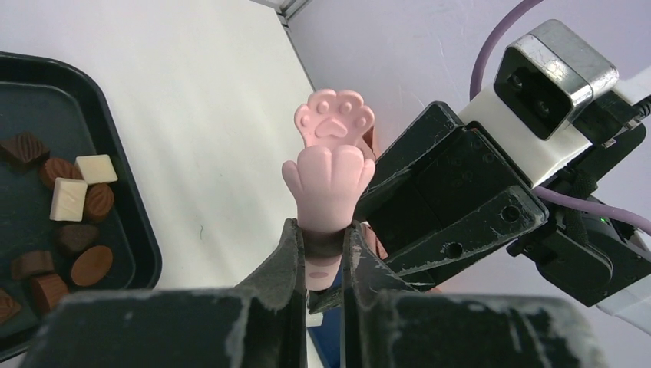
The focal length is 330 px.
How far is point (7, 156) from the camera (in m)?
0.266
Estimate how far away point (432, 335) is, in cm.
3.1
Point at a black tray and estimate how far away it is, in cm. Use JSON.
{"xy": [53, 101], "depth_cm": 31.4}
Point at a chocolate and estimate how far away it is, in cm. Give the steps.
Position in the image: (91, 266)
Endpoints: (81, 255), (102, 277)
Span in the image = sqrt((102 - 81)^2 + (277 - 255)^2) = 30 px
Physical span ≈ 2.5 cm
Depth = focal length * physical span / span in the image = 330 * 2.5 / 30 = 27.5 cm
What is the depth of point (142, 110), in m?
0.381
